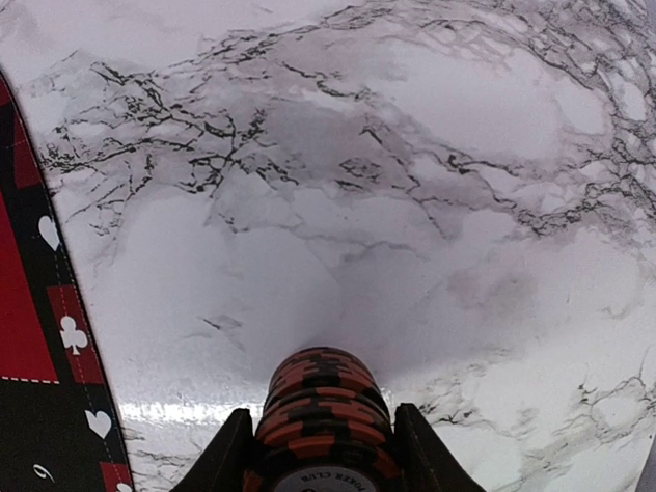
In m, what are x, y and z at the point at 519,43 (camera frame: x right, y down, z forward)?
(0.083, -0.086, 0.122)

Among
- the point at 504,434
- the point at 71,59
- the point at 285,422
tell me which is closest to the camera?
the point at 285,422

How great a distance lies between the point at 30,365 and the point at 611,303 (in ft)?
0.892

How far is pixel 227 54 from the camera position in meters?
0.115

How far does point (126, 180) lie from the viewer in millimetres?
116

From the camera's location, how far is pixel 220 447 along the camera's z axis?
0.228 ft

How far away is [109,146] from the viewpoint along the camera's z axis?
0.115 m

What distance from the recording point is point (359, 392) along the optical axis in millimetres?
95

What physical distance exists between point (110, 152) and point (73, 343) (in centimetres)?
7.8

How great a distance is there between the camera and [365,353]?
0.127 m

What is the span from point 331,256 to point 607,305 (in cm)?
13.6

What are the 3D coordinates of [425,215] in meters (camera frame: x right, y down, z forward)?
(0.035, -0.011, 0.124)

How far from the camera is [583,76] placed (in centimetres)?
12.5

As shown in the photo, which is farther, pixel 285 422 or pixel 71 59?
pixel 71 59

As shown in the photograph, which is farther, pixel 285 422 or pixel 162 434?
pixel 162 434

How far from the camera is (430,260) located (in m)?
0.126

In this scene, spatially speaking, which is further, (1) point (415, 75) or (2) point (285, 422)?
(1) point (415, 75)

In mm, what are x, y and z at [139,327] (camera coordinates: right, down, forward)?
(-71, 31, 121)

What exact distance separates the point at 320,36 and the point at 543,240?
118mm

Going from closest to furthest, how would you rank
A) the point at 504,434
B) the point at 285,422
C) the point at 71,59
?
1. the point at 285,422
2. the point at 71,59
3. the point at 504,434

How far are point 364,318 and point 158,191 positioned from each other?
8.7cm

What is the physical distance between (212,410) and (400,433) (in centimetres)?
8.0

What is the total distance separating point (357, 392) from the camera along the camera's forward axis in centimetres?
9.4
